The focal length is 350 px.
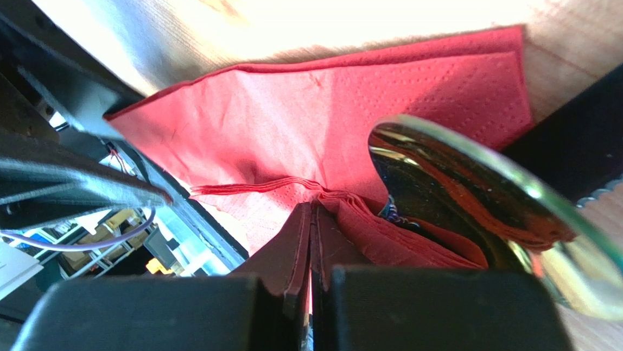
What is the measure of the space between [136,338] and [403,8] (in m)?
0.07

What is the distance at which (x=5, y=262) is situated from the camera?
2.993ft

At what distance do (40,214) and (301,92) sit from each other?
151mm

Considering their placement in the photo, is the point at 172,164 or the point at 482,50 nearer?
the point at 482,50

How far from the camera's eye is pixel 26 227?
0.17 m

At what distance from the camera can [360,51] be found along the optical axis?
0.08 m

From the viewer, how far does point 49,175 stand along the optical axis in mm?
150

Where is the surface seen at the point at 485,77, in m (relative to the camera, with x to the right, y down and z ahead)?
(0.032, -0.018, 0.063)

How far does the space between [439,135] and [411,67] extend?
1.6 cm

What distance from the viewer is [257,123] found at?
0.13m

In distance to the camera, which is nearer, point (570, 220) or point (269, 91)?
point (570, 220)

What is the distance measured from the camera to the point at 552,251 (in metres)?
0.07

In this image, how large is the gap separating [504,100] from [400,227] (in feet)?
0.16

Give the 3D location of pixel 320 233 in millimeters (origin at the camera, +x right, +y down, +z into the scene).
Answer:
(3, 18, 107)

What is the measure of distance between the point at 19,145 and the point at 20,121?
0.05m

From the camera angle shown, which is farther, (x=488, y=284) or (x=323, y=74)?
(x=323, y=74)

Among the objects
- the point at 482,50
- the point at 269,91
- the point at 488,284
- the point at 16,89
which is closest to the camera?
the point at 488,284

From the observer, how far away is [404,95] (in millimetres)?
78

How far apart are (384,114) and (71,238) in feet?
15.17

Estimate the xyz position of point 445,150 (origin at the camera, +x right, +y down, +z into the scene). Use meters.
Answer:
(0.027, -0.005, 0.069)

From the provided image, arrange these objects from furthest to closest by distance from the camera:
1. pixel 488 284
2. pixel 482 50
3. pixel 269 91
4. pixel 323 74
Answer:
pixel 269 91 > pixel 323 74 > pixel 482 50 > pixel 488 284

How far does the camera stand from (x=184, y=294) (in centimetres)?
3.3

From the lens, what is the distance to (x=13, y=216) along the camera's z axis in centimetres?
16.7
